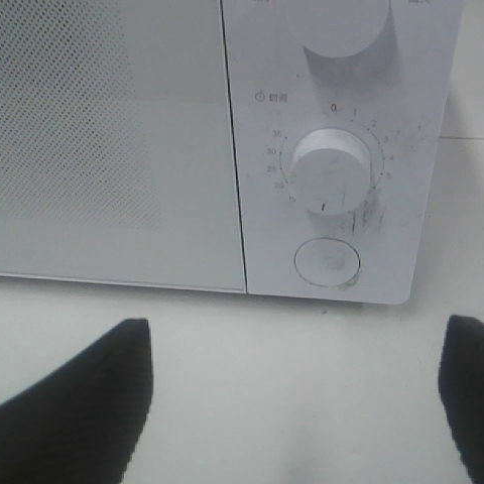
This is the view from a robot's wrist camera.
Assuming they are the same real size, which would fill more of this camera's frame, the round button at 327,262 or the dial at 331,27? The dial.
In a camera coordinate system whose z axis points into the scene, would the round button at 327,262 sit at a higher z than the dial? Yes.
